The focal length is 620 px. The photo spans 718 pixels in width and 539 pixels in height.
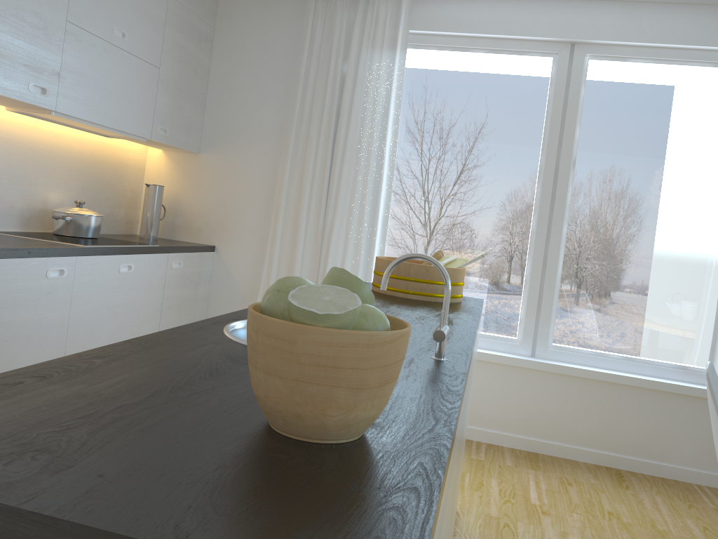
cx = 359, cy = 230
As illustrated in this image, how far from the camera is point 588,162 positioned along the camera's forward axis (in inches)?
148

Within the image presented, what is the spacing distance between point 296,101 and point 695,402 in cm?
296

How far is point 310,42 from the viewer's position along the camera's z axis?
13.1ft

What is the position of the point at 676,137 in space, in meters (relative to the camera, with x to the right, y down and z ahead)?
(1.86, -0.55, 3.64)

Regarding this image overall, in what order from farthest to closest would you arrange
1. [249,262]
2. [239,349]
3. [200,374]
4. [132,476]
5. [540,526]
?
1. [249,262]
2. [540,526]
3. [239,349]
4. [200,374]
5. [132,476]

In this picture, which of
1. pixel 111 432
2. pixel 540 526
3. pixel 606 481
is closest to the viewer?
pixel 111 432

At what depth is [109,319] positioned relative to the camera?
3.09m

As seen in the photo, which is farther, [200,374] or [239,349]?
[239,349]

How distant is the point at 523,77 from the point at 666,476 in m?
2.47

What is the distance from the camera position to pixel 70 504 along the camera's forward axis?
0.51 meters

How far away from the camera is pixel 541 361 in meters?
3.67

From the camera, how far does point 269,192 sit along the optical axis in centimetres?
409

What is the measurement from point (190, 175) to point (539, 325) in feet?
8.11

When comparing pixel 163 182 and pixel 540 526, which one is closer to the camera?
pixel 540 526

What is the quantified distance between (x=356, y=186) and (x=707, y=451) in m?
2.52

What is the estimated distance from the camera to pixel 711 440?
11.4 feet

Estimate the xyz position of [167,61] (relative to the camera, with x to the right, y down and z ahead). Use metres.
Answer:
(-1.14, -1.00, 3.68)

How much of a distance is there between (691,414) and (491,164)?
1829 millimetres

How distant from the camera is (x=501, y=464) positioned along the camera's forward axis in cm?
342

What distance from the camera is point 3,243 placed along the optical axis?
2.54m

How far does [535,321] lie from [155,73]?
106 inches

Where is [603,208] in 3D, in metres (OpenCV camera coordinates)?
(1.47, -0.13, 3.72)

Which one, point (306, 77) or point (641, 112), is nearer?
point (641, 112)
